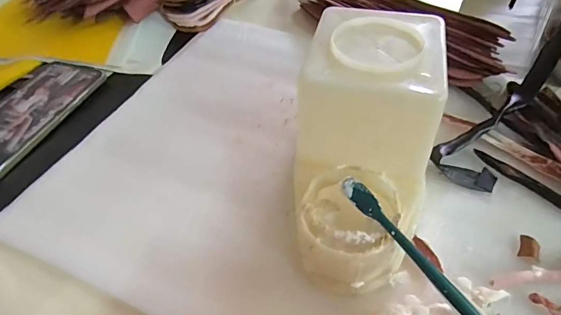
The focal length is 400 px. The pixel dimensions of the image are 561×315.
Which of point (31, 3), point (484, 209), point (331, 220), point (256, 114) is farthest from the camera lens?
point (31, 3)

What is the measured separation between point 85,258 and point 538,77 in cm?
43.2

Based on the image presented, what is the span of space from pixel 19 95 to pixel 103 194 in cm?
17.6

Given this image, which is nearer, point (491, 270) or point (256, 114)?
point (491, 270)

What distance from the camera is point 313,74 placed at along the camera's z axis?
27.7 centimetres

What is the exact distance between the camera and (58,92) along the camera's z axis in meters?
0.43

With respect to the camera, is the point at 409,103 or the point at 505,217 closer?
the point at 409,103

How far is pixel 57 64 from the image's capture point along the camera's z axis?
0.47 m

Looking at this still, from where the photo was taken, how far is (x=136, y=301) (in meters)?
0.29

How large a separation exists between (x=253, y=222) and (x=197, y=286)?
2.50 inches

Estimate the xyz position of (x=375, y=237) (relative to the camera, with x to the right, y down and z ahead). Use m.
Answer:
(0.061, 0.051, 0.261)

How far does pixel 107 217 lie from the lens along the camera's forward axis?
1.100ft

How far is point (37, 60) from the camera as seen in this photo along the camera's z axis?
1.562 ft

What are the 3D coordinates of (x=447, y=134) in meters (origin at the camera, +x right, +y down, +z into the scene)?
(0.154, -0.021, 0.368)

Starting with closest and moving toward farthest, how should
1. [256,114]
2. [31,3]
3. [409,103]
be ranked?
[409,103] → [256,114] → [31,3]

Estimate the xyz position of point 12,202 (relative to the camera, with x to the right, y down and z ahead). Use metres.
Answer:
(-0.219, 0.036, 0.331)

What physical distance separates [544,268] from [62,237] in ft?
1.19

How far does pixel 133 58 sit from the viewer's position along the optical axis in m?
0.48

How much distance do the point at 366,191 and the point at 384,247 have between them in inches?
1.47

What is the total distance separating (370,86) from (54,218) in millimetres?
269

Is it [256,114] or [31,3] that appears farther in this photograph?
[31,3]

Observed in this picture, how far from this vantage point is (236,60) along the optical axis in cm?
45.0

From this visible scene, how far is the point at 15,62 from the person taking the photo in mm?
468
